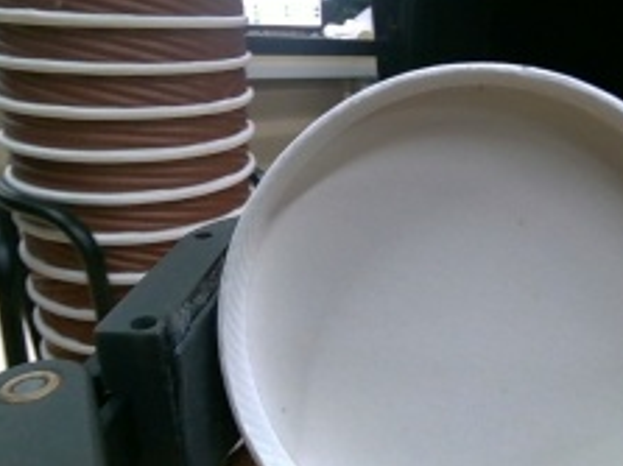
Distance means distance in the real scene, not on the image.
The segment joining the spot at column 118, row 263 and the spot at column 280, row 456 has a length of 5.9 in.
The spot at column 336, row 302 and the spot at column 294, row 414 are 0.7 in apart.
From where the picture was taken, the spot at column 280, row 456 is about 3.2 in away.
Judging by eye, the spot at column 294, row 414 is 3.4 in from the camera.
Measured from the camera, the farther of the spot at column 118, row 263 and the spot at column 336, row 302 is the spot at column 118, row 263.
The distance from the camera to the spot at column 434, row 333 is 3.4 in.
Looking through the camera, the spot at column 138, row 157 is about 8.1 in away.
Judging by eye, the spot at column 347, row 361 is 3.5 in from the camera.
